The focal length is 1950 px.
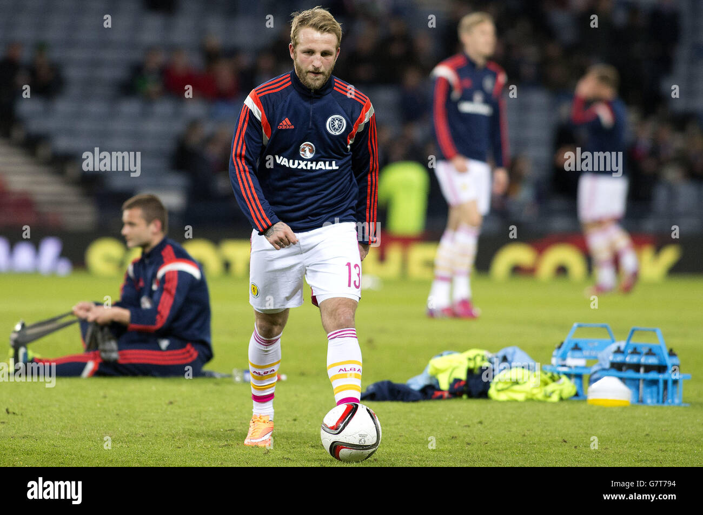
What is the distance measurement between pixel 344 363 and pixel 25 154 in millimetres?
32367

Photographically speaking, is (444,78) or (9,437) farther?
(444,78)

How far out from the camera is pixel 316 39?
873 centimetres

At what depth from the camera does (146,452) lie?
8.74m

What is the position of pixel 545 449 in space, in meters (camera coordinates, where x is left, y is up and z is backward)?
(-0.91, -0.90, -9.21)

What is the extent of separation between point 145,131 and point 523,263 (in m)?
9.77

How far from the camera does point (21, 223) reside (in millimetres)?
34812

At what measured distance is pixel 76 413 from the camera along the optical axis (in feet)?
35.6

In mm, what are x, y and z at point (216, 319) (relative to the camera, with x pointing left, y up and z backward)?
(1447, -667, -20953)

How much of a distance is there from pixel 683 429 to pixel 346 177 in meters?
2.37

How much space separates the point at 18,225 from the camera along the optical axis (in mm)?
34625

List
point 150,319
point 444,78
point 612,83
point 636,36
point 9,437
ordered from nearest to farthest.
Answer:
1. point 9,437
2. point 150,319
3. point 444,78
4. point 612,83
5. point 636,36

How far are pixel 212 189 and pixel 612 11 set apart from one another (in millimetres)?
14117

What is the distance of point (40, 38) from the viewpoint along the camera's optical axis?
4394 cm

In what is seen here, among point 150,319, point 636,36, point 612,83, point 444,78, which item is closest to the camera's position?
point 150,319

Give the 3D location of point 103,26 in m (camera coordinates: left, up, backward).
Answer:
(5.67, 5.27, -44.56)

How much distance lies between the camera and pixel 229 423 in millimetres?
10461

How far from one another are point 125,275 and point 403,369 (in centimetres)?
222

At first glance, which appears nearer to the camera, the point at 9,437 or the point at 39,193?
the point at 9,437

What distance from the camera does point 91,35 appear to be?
4412cm

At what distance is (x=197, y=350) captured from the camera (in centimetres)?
1346

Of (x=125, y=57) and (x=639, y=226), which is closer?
(x=639, y=226)

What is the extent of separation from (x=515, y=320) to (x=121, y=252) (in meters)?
14.4
